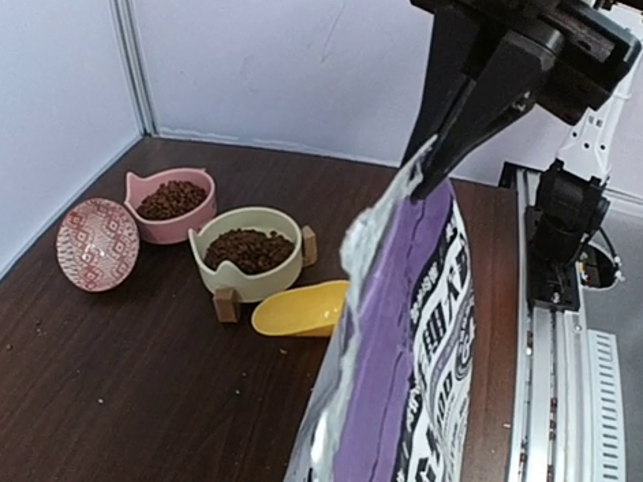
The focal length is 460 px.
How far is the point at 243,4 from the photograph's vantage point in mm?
700

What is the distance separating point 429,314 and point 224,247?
0.38 metres

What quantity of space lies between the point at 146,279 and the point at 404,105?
1.597 ft

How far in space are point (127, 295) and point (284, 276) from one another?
8.19 inches

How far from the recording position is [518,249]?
1.939 ft

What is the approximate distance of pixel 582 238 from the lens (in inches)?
20.05

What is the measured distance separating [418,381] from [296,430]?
0.27 metres

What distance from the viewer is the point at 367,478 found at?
0.12m

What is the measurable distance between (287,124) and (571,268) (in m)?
0.54

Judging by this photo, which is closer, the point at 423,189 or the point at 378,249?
the point at 378,249

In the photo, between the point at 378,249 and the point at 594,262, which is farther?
the point at 594,262

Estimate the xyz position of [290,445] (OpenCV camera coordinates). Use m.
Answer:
(-0.029, 0.188, 0.394)

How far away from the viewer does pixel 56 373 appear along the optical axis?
453 mm

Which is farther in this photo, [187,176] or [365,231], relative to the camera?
[187,176]

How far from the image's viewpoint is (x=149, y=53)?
80.7 cm

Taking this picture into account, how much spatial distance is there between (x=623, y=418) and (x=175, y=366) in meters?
0.49

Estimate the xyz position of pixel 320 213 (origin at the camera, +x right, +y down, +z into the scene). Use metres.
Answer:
(-0.002, -0.039, 0.651)

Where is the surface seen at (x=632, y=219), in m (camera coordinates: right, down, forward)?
(0.512, -0.046, 0.640)

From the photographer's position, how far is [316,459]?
84 millimetres

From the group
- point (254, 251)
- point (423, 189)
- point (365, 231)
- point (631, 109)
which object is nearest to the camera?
point (365, 231)

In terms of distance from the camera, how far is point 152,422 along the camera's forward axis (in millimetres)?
411

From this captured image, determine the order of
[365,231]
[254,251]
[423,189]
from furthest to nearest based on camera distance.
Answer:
[254,251] > [423,189] > [365,231]

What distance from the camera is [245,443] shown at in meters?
0.40
